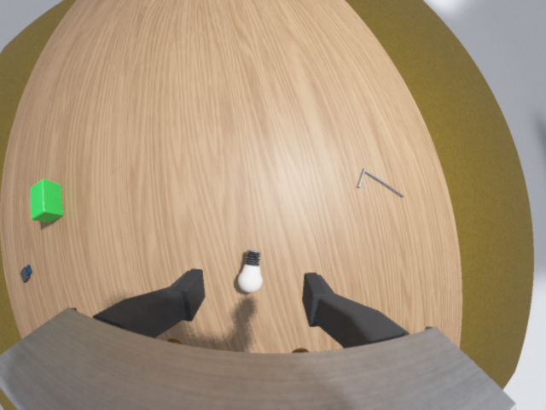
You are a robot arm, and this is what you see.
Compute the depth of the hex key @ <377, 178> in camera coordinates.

Estimated at 233mm.

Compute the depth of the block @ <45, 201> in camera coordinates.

Estimated at 141mm.

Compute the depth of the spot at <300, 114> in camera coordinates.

Estimated at 234mm.

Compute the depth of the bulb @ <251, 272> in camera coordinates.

Estimated at 180mm.

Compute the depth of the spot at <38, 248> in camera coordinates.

Estimated at 155mm.

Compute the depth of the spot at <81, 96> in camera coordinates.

Estimated at 195mm.

